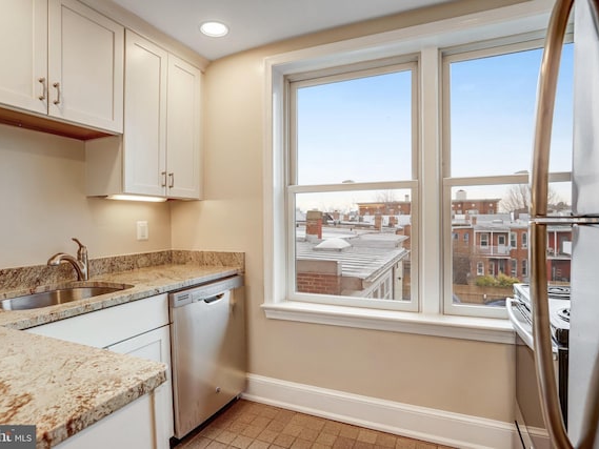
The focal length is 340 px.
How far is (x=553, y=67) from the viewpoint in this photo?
0.56m

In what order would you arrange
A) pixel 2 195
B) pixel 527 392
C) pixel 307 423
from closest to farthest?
1. pixel 527 392
2. pixel 2 195
3. pixel 307 423

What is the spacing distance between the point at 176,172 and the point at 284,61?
1.01m

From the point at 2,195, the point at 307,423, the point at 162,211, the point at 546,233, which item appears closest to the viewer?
the point at 546,233

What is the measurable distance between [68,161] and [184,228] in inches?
33.8

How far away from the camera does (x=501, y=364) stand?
1.75m

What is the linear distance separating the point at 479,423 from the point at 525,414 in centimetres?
48

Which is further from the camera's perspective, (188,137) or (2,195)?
(188,137)

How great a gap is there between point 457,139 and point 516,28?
60 cm

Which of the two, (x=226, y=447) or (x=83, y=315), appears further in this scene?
(x=226, y=447)

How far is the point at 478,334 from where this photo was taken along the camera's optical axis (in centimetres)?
178

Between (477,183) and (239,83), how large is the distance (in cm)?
165

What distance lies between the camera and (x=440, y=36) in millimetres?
1853

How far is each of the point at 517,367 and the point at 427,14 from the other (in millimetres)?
1877

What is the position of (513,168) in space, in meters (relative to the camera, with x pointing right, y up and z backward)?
(1.15, 0.30, -1.85)

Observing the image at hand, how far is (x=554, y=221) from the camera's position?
54 cm

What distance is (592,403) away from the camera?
1.60ft

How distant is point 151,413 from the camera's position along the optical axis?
0.71 m

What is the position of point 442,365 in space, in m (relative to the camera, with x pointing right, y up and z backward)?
(0.78, -0.77, -1.87)

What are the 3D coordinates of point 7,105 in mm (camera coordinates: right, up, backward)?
(-1198, 488, -1415)

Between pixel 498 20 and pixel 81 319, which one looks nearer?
pixel 81 319

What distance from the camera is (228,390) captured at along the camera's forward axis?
212 cm

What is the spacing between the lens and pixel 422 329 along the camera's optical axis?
189 cm
